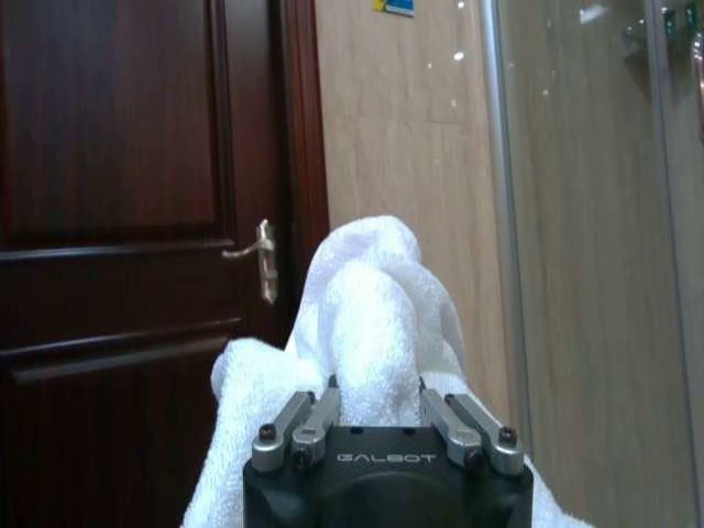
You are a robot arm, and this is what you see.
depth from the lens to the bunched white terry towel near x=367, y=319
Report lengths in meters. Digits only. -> 0.195
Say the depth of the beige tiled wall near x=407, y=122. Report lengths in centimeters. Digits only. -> 91.3
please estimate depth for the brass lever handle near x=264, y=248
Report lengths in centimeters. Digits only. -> 84.9
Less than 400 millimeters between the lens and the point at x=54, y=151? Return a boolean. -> false
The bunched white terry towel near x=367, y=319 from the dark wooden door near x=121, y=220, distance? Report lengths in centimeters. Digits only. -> 75.7
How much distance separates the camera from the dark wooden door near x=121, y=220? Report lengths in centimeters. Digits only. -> 75.4
